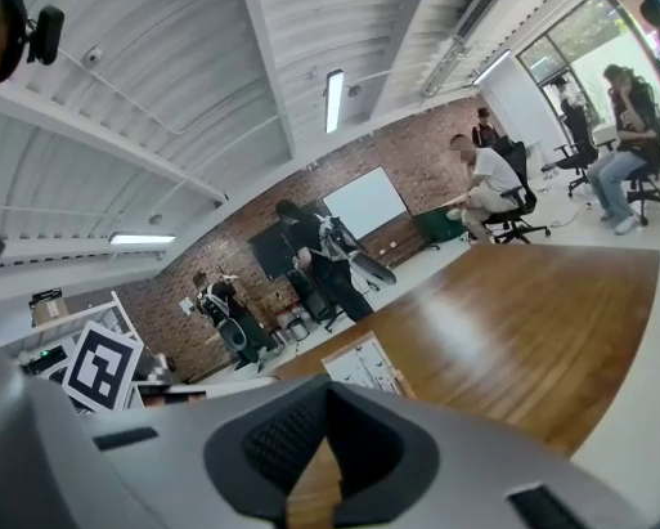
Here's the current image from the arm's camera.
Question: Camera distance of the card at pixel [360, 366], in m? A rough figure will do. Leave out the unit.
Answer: 0.3

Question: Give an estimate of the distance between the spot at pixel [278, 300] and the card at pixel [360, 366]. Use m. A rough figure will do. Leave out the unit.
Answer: 3.2

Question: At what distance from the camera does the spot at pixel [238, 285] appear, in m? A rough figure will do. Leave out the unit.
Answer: 3.4

